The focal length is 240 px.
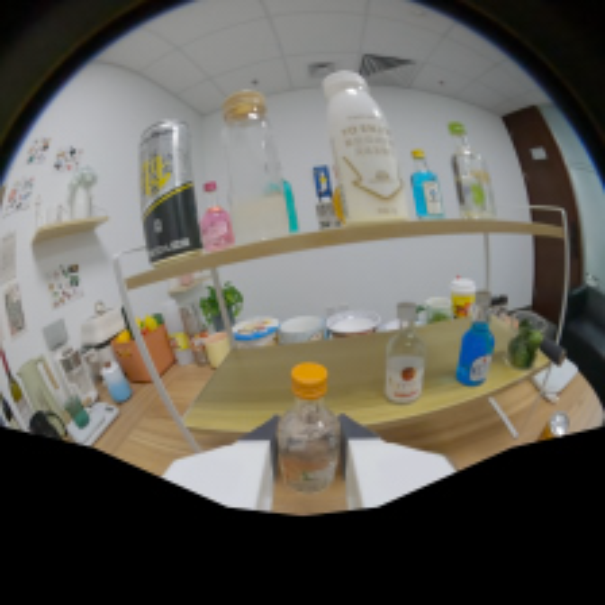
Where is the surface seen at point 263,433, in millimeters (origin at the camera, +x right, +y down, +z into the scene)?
(-20, 66, 107)

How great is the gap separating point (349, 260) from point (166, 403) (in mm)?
1888

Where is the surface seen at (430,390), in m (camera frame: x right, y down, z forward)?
(0.135, 0.091, 0.210)

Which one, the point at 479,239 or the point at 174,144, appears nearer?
the point at 174,144

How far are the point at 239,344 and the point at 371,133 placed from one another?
559 millimetres

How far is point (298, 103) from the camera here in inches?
61.21

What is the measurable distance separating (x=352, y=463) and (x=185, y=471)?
0.218 ft

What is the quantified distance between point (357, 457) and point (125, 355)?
2.434ft

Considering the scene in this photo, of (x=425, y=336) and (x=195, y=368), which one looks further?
(x=195, y=368)

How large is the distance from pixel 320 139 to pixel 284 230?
2.019 meters

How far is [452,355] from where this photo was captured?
0.847 ft

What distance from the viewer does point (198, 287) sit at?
59.96 inches

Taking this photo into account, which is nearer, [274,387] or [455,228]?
[455,228]

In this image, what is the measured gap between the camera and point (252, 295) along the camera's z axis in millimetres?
2103

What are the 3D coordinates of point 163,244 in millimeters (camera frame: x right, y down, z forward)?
(-116, -50, 167)

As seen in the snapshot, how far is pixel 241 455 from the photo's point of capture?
0.083 m

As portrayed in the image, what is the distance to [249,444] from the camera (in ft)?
0.310

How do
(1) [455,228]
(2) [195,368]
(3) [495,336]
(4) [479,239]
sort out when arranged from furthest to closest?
(4) [479,239], (2) [195,368], (3) [495,336], (1) [455,228]

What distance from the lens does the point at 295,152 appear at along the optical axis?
1.713 meters

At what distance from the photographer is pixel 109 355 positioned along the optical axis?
1.846 ft

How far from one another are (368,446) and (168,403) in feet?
0.684

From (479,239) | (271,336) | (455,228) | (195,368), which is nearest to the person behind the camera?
(455,228)

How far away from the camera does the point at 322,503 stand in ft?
0.759
